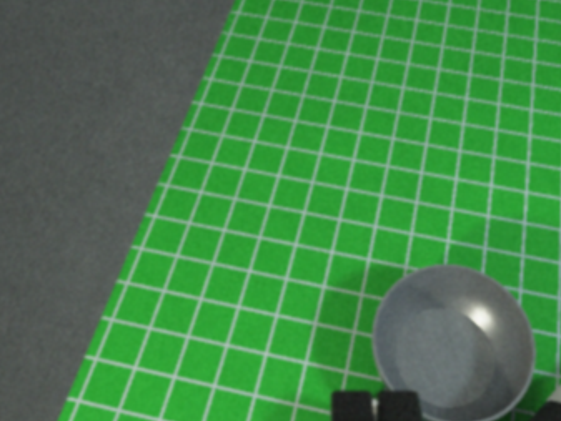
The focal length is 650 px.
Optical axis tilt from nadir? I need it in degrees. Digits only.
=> 28
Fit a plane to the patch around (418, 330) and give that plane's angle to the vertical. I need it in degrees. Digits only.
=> 90
